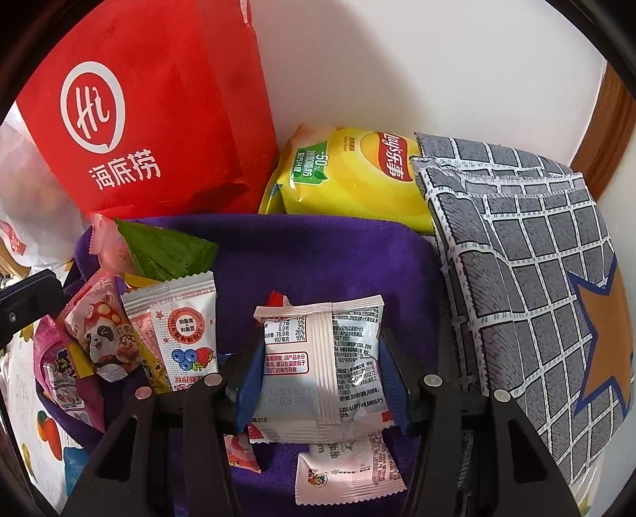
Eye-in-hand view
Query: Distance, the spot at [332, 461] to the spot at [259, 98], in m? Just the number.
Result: 0.249
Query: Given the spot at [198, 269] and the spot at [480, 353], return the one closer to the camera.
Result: spot at [480, 353]
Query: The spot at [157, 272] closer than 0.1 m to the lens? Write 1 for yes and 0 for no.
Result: 0
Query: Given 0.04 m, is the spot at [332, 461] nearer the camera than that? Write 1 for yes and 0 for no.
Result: 0
